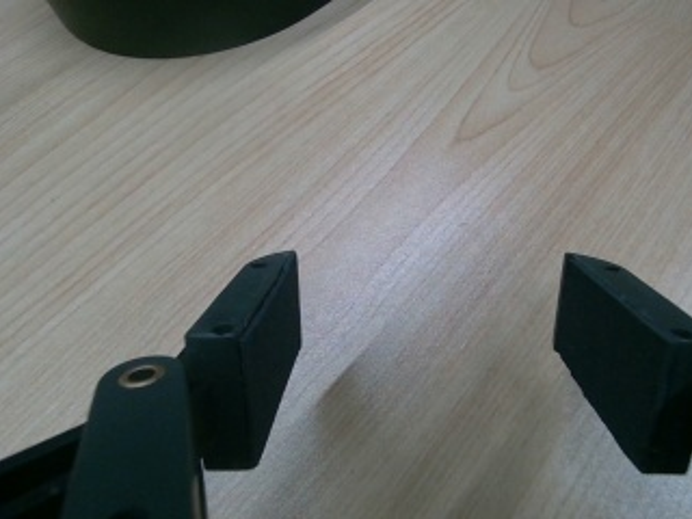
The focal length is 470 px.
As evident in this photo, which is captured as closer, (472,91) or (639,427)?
(639,427)

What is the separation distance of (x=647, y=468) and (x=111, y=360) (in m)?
0.12

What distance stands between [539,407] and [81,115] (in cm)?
18.8

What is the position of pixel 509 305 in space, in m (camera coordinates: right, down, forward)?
(0.043, 0.012, 0.120)

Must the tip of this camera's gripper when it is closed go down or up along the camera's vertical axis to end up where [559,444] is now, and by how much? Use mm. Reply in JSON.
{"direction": "down", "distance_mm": 35}

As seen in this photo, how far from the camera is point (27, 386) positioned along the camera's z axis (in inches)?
5.10

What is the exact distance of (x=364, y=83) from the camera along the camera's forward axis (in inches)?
6.82

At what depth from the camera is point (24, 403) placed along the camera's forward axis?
0.13m

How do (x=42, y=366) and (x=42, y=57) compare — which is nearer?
(x=42, y=366)

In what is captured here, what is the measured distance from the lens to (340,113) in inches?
6.55

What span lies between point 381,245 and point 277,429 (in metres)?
0.06

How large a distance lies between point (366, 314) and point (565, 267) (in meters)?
0.05

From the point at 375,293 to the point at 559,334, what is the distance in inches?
1.89

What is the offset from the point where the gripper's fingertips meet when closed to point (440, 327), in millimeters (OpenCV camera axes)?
(5, 11, 9)

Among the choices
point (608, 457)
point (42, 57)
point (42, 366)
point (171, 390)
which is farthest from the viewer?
point (42, 57)

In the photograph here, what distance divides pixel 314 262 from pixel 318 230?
0.45 inches

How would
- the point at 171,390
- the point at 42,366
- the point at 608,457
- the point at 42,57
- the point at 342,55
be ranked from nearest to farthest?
1. the point at 171,390
2. the point at 608,457
3. the point at 42,366
4. the point at 342,55
5. the point at 42,57

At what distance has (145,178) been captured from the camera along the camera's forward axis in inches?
6.42

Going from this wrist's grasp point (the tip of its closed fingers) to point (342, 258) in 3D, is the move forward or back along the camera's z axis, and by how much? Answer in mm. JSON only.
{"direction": "forward", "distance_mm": 24}

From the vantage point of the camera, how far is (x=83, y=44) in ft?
0.69

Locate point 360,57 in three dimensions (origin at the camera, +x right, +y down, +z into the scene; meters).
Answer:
(0.006, -0.079, 0.181)

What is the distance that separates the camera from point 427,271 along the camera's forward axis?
0.13m

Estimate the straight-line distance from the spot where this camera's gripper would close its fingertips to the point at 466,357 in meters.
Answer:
0.02

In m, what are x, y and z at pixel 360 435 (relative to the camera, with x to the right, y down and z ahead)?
(0.004, 0.041, 0.109)

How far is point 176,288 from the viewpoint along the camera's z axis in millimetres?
138

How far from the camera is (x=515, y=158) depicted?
5.69 inches

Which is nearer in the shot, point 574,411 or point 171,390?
point 171,390
